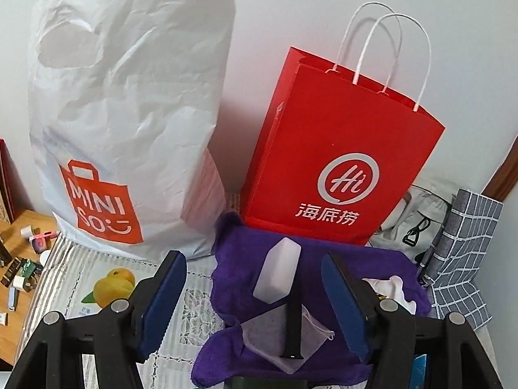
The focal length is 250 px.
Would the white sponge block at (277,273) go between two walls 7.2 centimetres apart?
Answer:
Yes.
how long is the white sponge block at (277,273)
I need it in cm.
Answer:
9.1
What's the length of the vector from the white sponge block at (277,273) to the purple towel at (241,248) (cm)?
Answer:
6.8
